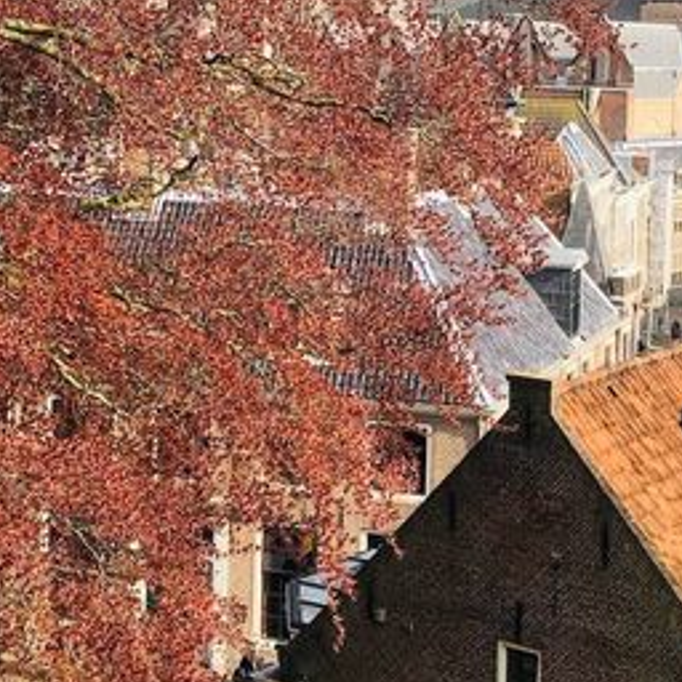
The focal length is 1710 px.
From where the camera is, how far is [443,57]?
15.2 meters

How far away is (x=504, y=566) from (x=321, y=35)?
482cm

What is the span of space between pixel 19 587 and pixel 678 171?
71322 mm

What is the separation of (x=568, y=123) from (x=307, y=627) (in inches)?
1766

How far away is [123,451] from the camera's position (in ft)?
40.5

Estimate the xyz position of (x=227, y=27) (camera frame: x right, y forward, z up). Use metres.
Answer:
(-0.89, 13.71, 2.47)

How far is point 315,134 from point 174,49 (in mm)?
1583

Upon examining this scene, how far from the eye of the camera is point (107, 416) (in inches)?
503

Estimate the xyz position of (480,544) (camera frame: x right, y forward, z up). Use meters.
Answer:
(1.21, 14.68, -1.76)

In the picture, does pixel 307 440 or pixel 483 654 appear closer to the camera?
pixel 307 440

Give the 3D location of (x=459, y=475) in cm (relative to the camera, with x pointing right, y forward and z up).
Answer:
(103, 1477, -117)

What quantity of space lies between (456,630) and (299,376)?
333 cm

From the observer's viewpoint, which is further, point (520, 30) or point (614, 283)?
point (614, 283)

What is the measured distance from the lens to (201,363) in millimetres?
12622

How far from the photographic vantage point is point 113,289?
13.2 metres

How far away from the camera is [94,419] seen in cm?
1280

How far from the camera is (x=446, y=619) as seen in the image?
14970 mm

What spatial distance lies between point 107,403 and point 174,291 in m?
1.43

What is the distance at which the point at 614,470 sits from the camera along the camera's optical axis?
14.0 meters

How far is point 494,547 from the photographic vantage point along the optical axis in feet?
47.9

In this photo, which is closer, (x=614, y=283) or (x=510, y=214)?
(x=510, y=214)

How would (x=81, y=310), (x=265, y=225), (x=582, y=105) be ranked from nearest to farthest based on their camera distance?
(x=81, y=310) → (x=265, y=225) → (x=582, y=105)

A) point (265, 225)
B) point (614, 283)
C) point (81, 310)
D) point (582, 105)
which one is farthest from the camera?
point (582, 105)
